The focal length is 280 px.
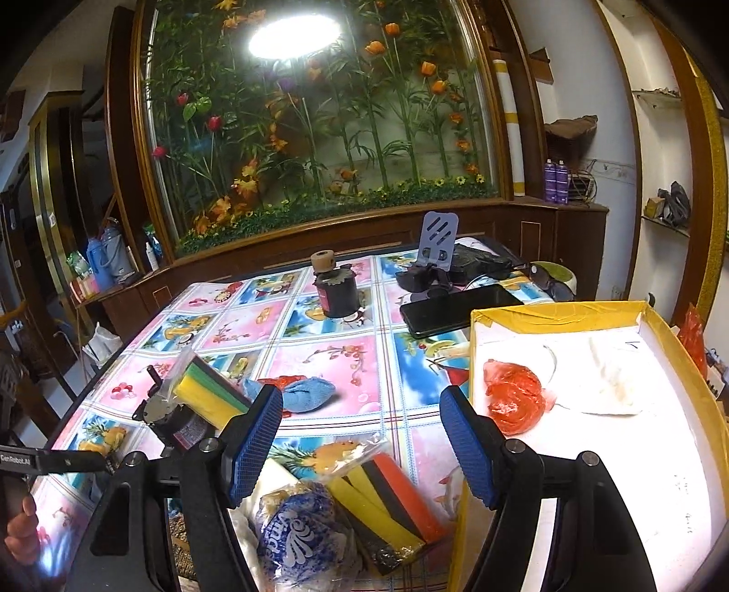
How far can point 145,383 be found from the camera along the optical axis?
327mm

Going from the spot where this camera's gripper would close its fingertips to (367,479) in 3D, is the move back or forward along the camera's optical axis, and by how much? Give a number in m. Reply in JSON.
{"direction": "forward", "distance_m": 0.037}

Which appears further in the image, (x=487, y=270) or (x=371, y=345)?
(x=487, y=270)

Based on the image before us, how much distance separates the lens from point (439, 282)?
1.388 ft

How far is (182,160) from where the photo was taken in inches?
43.25

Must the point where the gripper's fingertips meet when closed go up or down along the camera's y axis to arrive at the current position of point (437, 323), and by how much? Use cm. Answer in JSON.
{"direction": "up", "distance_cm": 2.6}

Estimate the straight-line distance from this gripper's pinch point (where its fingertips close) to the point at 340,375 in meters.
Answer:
0.170

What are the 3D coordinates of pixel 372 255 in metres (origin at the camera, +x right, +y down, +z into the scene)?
(0.028, -0.136, 0.629)

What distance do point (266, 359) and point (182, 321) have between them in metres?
0.292

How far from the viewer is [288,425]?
0.243 metres

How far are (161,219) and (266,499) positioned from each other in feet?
5.310

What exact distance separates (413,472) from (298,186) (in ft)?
4.370

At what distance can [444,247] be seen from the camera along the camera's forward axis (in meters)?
0.365

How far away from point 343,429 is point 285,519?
11.9cm

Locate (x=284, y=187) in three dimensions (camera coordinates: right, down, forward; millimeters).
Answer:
(-368, -621, 1230)

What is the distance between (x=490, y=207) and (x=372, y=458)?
4.390 feet

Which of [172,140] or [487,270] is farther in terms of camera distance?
[172,140]

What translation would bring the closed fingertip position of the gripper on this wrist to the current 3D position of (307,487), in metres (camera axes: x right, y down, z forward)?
(-0.033, 0.071, 0.019)

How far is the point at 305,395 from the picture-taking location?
24.3 centimetres

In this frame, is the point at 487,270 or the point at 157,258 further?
the point at 157,258

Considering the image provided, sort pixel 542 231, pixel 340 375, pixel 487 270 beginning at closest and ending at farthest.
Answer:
pixel 340 375 → pixel 487 270 → pixel 542 231

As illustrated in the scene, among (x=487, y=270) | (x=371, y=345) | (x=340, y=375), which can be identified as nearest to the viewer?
(x=340, y=375)

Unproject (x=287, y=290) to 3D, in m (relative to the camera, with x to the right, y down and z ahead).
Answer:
(-0.142, -0.047, 0.535)

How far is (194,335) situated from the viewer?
0.440 meters

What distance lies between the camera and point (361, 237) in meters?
1.263

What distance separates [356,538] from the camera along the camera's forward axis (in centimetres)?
12.8

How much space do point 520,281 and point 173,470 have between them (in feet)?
1.559
